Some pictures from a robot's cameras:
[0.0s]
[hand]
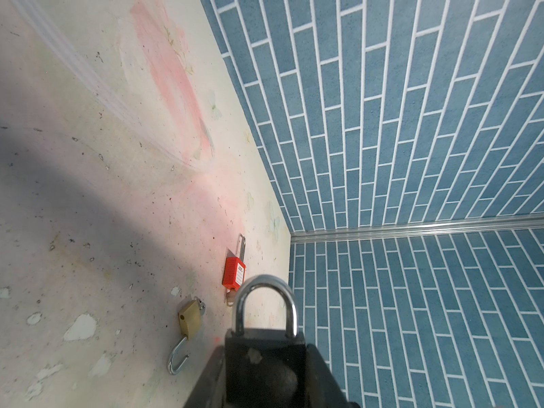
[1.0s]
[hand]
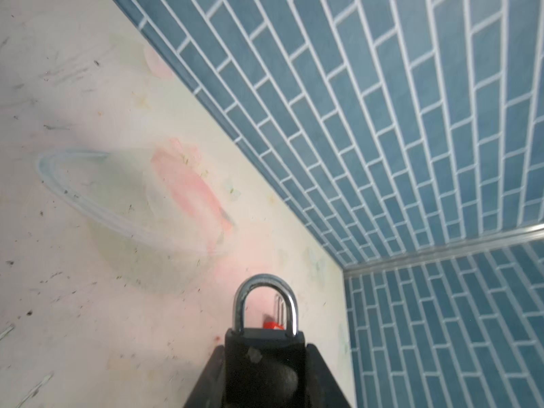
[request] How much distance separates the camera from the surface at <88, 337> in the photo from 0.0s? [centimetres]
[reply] It's roughly 16.1 centimeters from the lens.
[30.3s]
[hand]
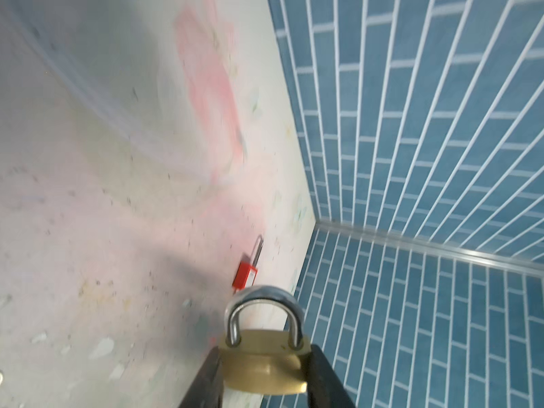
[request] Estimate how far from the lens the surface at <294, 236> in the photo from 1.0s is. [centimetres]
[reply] The depth is 60.8 centimeters.
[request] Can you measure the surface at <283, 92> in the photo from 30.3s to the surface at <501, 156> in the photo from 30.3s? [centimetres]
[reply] approx 42.8 centimeters
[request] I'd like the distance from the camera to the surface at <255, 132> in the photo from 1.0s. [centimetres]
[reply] Roughly 53.6 centimeters from the viewpoint.
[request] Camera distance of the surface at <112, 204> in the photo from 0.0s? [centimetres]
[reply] Its depth is about 19.5 centimeters.
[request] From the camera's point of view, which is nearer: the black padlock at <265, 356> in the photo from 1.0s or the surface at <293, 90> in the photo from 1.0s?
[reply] Going with the black padlock at <265, 356> in the photo from 1.0s.
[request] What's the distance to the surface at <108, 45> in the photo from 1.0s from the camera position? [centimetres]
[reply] I'd estimate 32.8 centimeters.
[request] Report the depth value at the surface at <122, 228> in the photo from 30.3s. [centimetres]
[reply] Its depth is about 19.7 centimeters.
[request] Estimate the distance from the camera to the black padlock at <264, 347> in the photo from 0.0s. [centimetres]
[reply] 8.0 centimeters or so.
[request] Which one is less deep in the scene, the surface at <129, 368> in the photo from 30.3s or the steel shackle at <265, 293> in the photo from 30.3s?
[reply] Closer: the steel shackle at <265, 293> in the photo from 30.3s
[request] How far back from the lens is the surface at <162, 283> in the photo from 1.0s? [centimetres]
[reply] Somewhere near 27.2 centimeters.
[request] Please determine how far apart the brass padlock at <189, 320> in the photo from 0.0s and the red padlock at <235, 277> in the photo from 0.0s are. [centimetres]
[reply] Approximately 10.9 centimeters.
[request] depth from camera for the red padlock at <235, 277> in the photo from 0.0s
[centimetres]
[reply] 35.9 centimeters or so.
